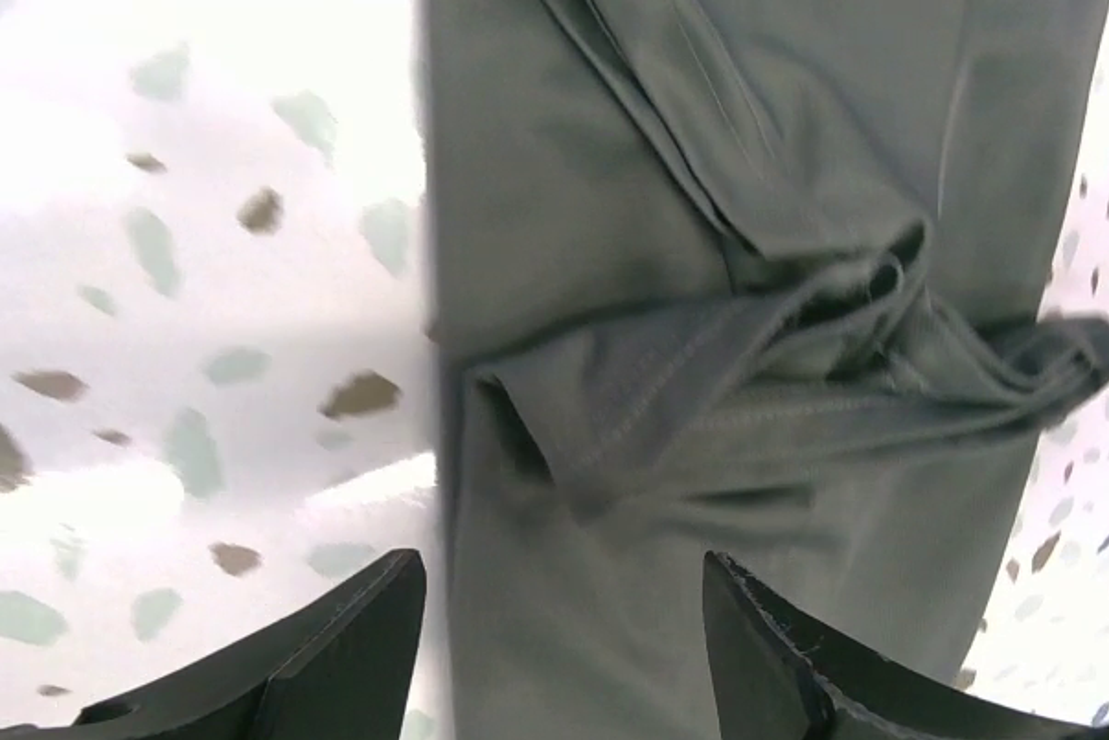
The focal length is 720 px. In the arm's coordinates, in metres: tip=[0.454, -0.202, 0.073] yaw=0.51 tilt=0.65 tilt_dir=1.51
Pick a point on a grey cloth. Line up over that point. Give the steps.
Grey cloth: pixel (749, 231)
Spot straight below the gripper: (497, 486)
Gap right in the picture ≈ 0.062 m
Gap up in the picture ≈ 0.066 m
Picture right, in the arm's axes = (cos(yaw), sin(yaw)) = (cos(0.51), sin(0.51)) = (0.873, 0.488)
Picture up, in the arm's axes = (-sin(yaw), cos(yaw)) = (-0.488, 0.873)
Move = gap right · picture right + gap up · picture up = 0.062 · (0.873, 0.488) + 0.066 · (-0.488, 0.873) = (0.022, 0.088) m
New position = tip + move = (0.454, -0.202) + (0.022, 0.088) = (0.476, -0.114) m
Length of the move = √(0.022² + 0.088²) = 0.091 m
Lined up before moving (within 0.02 m)? 0.091 ≥ 0.02, so no
